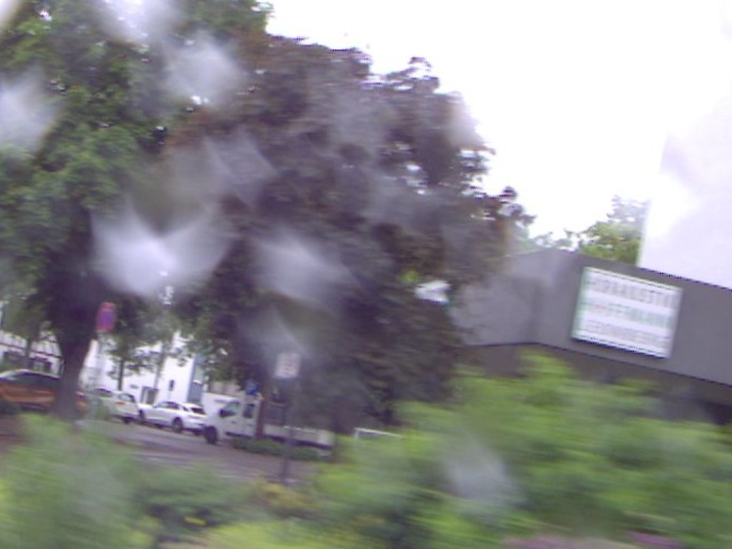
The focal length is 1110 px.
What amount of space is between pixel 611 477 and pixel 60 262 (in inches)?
1169

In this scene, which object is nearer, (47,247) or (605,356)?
(605,356)

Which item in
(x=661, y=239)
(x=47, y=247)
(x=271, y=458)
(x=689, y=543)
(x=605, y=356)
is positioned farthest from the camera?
(x=271, y=458)

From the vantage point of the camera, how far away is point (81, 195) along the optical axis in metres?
27.7

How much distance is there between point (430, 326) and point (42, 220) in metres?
14.2

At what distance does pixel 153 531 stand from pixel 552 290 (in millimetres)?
11218

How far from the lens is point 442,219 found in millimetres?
13900

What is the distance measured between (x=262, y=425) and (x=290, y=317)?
110 ft

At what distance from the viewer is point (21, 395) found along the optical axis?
35542 millimetres

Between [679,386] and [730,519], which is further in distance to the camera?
[679,386]

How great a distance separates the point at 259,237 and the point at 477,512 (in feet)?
29.5

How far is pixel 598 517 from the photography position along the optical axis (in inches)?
188

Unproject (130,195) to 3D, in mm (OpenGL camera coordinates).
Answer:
(-5787, 1863, -27153)

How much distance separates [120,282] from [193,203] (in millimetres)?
21582

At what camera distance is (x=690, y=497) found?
16.9 feet

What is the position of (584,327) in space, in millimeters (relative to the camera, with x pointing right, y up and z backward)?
(3272, -821, -17708)

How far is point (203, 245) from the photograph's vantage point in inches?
525

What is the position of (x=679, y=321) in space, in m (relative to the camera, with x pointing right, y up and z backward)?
(4.80, -0.77, -18.29)

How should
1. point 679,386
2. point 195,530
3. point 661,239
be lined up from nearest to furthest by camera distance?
point 195,530 → point 679,386 → point 661,239

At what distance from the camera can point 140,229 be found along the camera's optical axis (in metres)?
29.0

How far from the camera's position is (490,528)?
4.78 metres

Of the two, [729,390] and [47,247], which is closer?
[729,390]

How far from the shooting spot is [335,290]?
13007mm
